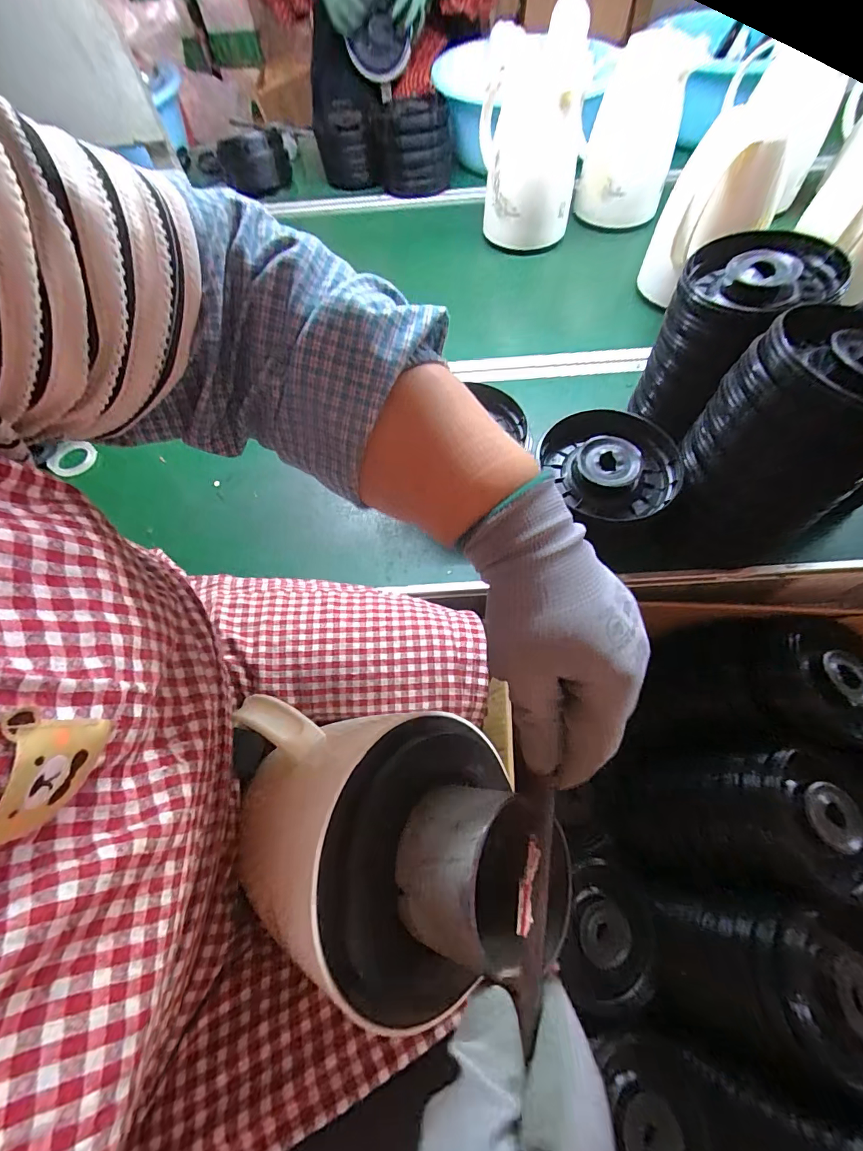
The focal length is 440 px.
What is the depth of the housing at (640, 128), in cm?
65.4
